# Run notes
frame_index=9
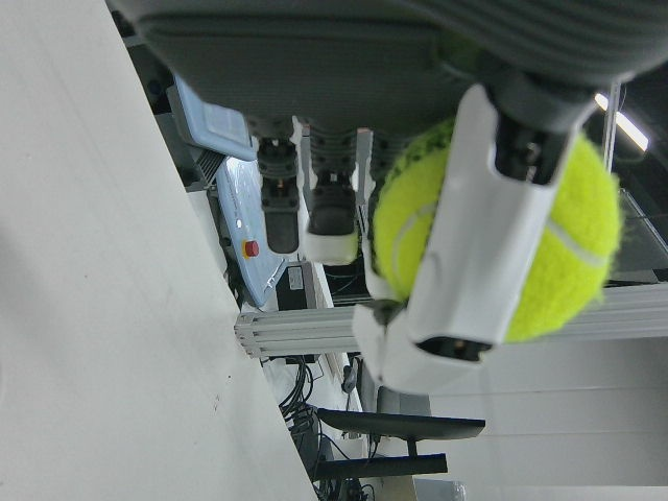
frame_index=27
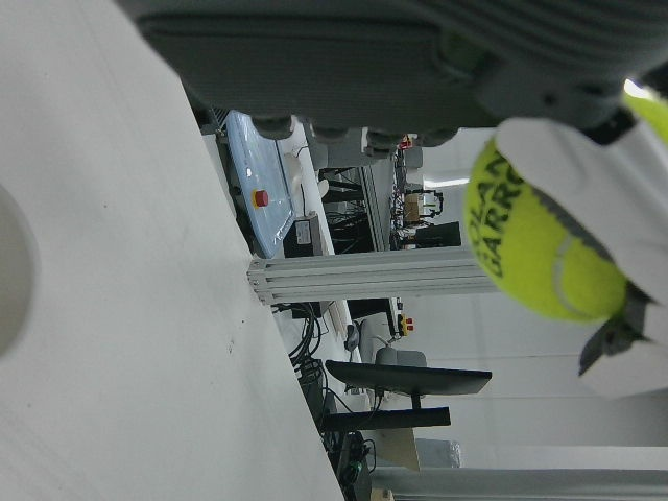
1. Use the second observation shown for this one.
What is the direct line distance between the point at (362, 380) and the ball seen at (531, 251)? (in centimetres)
approximately 99.6 cm
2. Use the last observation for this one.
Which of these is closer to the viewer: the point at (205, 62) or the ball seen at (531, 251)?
the point at (205, 62)
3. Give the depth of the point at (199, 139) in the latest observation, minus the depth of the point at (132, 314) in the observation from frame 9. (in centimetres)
17.2 cm
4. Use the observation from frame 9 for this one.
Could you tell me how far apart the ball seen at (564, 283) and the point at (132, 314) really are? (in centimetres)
approximately 41.0 cm
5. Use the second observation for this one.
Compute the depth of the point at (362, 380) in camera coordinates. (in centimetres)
approximately 113.2 cm
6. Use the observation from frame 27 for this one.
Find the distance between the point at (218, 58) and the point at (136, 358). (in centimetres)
approximately 42.3 cm
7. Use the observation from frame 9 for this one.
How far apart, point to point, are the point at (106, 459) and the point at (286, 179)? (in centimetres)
approximately 30.8 cm
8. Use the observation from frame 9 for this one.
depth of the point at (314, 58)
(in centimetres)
approximately 8.4 cm
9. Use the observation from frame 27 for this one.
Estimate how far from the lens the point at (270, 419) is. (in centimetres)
approximately 77.8 cm
